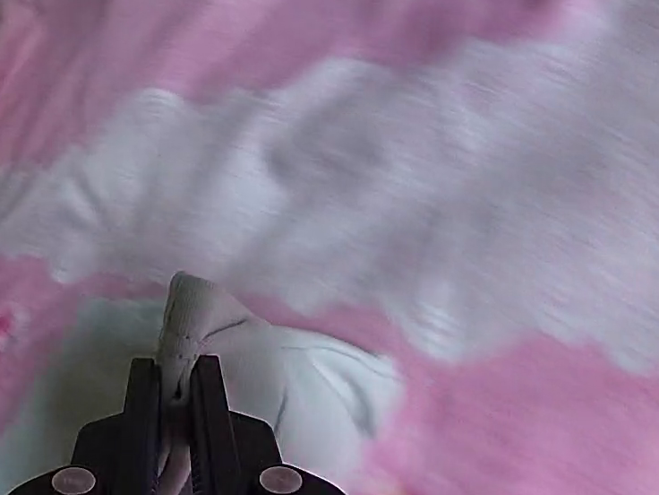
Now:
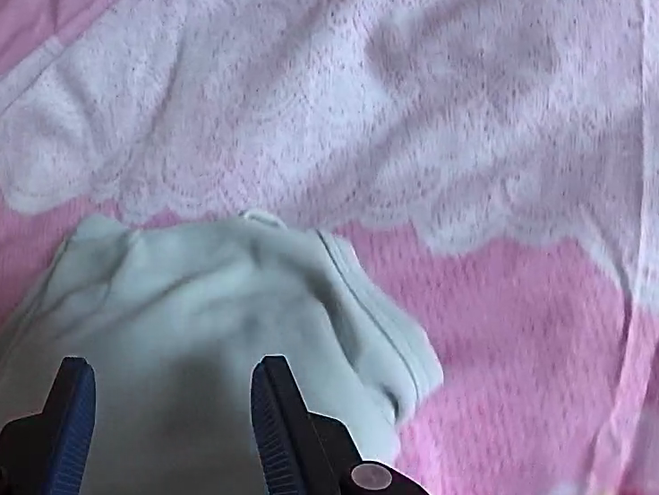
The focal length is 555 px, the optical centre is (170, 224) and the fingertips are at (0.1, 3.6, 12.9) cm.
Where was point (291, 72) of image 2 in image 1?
[218, 179]
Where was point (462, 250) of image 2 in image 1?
[313, 311]
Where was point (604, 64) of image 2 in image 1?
[422, 154]
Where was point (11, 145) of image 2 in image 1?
[50, 233]
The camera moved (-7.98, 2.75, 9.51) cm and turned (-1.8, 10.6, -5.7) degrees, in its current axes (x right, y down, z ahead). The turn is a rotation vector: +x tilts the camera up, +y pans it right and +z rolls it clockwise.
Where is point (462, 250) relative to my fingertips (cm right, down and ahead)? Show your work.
In image 1: (313, 311)
Lens distortion: too large to triangulate
Estimated depth ≈ 16.2 cm
Right of the camera ≈ 9.5 cm
Down from the camera ≈ 0.8 cm
Offset = (right, down, depth) − fingertips = (9.5, 0.8, 16.2) − (0.1, 3.6, 12.9) = (9.4, -2.8, 3.3) cm
Between the fingers? no
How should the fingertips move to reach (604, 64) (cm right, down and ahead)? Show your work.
In image 1: (422, 154)
Lens distortion: too large to triangulate
Estimated depth ≈ 14.2 cm
Right of the camera ≈ 15.1 cm
Down from the camera ≈ -5.6 cm
Offset = (right, down, depth) − fingertips = (15.1, -5.6, 14.2) − (0.1, 3.6, 12.9) = (15.0, -9.2, 1.3) cm
Between the fingers? no
